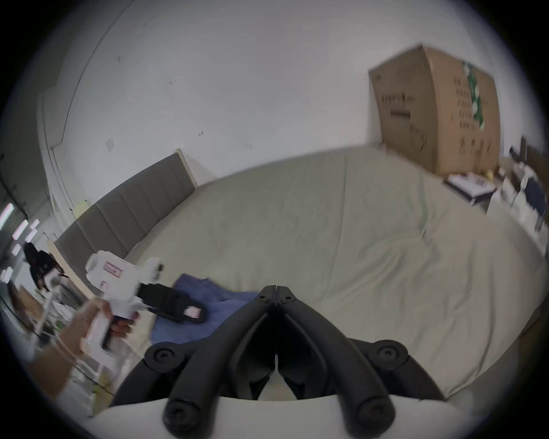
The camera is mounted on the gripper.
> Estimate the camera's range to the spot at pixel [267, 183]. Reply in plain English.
Measured from the camera, the spot at pixel [267, 183] is 76.0 centimeters away.
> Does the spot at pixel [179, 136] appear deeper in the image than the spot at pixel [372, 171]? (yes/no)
yes
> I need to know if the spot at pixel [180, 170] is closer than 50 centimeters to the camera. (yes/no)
no
